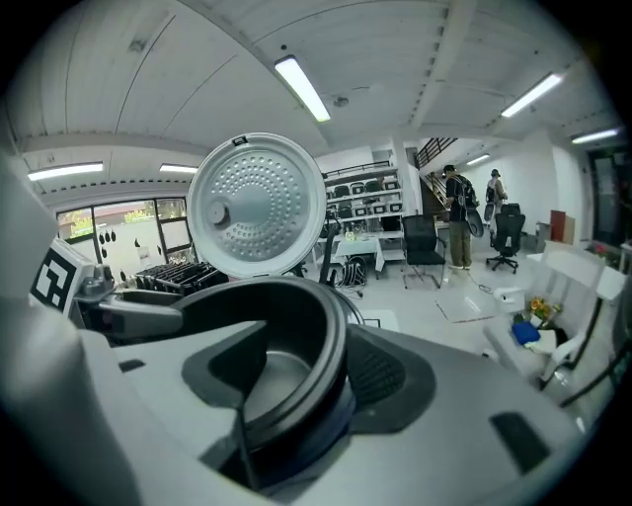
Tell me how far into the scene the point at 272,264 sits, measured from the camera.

0.26 m

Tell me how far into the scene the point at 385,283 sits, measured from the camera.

2.12 m

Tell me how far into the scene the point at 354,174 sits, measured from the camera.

2.57 m

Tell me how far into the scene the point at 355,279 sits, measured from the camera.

2.22 m

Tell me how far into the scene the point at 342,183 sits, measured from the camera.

2.91 m

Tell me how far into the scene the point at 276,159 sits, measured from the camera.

0.23 m

